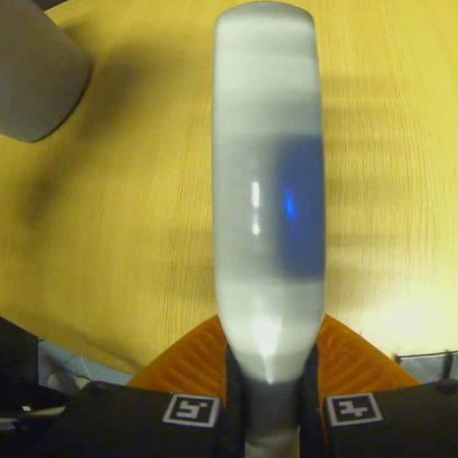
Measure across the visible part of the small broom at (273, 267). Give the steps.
True span ~ 3.6 cm
Endpoints: (214, 267), (324, 267)
Span in pixels = 324 - 214 = 110 px
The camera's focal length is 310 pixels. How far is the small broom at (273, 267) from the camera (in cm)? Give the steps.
Distance from the camera = focal length * true span / span in pixels = 310 * 3.6 / 110 = 10.1 cm
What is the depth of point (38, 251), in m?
0.33
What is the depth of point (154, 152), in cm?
31.8
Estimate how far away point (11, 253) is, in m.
0.34
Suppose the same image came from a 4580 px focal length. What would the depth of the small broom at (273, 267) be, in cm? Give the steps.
Distance from the camera = focal length * true span / span in pixels = 4580 * 3.6 / 110 = 149.9 cm
